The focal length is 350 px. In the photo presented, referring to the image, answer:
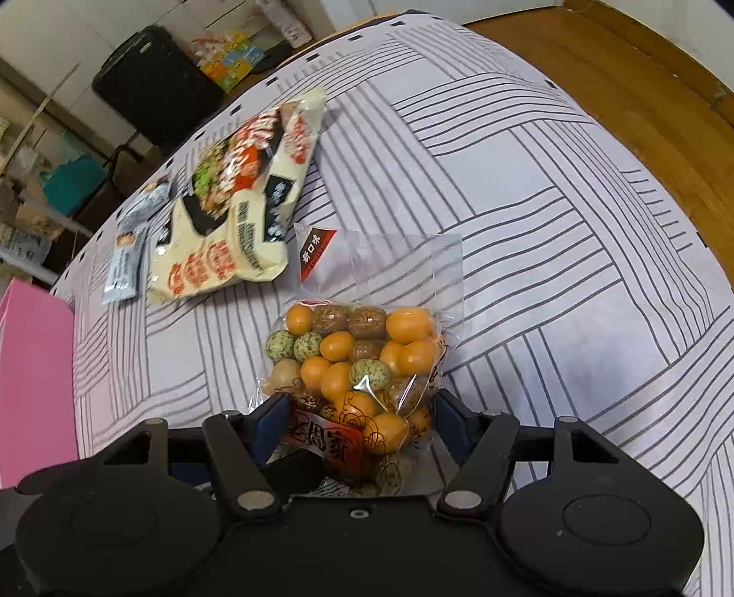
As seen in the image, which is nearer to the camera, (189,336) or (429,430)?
(429,430)

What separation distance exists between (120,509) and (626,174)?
10.96 inches

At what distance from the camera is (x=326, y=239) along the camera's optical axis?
17.5 cm

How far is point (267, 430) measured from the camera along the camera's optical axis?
0.108m

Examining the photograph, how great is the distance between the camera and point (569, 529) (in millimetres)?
40

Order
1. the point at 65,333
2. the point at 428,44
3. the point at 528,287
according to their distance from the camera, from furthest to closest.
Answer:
the point at 65,333
the point at 428,44
the point at 528,287

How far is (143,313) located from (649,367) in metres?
0.374

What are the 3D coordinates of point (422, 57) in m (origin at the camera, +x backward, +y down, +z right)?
(-0.265, -0.222, 0.052)

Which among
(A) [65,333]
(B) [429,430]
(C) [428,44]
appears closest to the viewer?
(B) [429,430]

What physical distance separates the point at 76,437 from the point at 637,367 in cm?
50.1

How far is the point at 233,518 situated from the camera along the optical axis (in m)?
0.048

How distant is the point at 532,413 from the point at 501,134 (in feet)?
0.564

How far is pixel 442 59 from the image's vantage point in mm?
255

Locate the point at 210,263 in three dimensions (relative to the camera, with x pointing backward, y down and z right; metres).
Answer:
(-0.210, -0.024, -0.100)

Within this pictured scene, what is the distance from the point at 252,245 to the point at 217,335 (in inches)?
3.18

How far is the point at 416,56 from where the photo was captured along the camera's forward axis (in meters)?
0.269

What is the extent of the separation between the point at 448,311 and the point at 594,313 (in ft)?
0.253

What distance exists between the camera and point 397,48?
0.286 m

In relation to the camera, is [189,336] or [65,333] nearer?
[189,336]

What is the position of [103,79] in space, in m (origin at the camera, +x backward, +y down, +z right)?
(-0.860, -0.871, -1.000)

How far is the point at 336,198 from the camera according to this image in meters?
0.229

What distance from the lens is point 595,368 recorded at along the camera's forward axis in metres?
0.141

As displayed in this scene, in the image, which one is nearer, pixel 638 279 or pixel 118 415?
pixel 638 279
